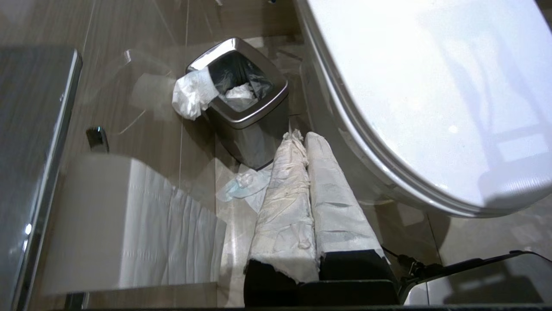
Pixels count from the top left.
Of the spot at pixel (150, 264) and the spot at pixel (197, 262), which is a longer way from the camera? The spot at pixel (197, 262), it's more distant.
Check whether the distance from the camera to the toilet paper roll at pixel (129, 220) is below 9 cm. nope
How far is it from the toilet paper roll at pixel (129, 220) over to the spot at pixel (386, 150) (centimetres)? Around 33.1 cm.
i need the depth for the spot at pixel (231, 209)
(Unit: centimetres) 83.1 cm, roughly.
